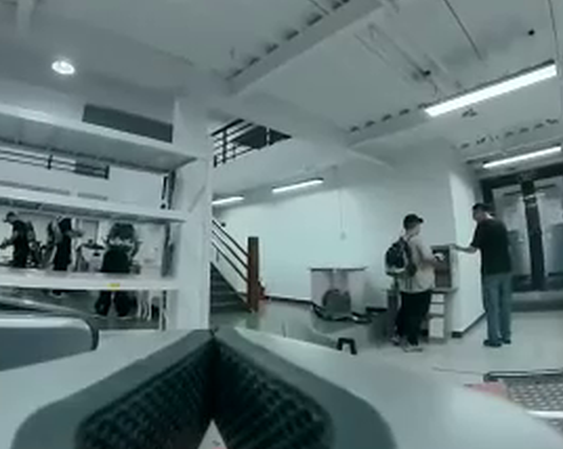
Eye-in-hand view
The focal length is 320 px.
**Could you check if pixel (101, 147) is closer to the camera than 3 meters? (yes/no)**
yes

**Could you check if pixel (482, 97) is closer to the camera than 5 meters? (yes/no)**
yes

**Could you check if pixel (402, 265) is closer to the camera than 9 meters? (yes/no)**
yes

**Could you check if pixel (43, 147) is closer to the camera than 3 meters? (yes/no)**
yes

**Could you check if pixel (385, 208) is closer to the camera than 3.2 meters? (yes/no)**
no

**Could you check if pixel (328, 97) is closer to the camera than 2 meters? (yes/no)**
no

